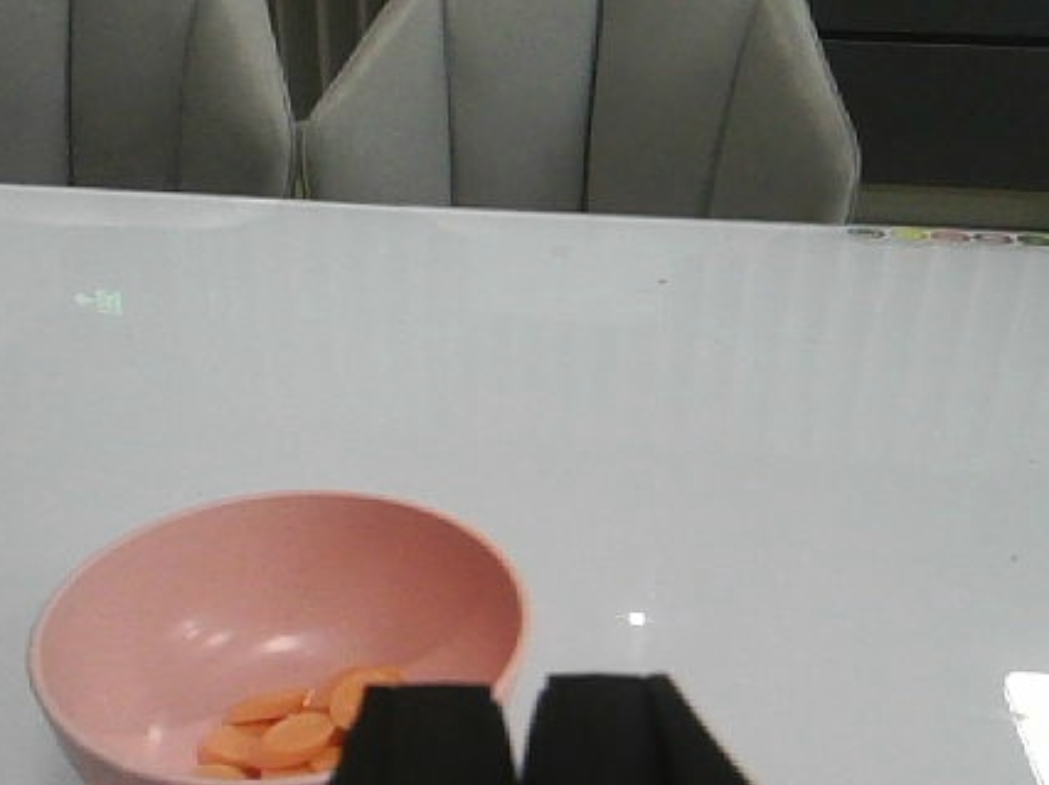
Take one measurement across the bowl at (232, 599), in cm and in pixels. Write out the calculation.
Actual size ~ 13.2 cm
Edges: (86, 780), (450, 518)
Size in pixels = sqrt((450 - 86)**2 + (780 - 518)**2) = 448 px
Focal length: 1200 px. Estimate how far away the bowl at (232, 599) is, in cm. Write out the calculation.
Depth = focal length * actual size / size in pixels = 1200 * 13.2 / 448 = 35.4 cm
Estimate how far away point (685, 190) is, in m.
1.034
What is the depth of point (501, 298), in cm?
69.3
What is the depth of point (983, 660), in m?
0.404
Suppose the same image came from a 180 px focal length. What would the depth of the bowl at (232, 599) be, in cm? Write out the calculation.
Depth = focal length * actual size / size in pixels = 180 * 13.2 / 448 = 5.3 cm
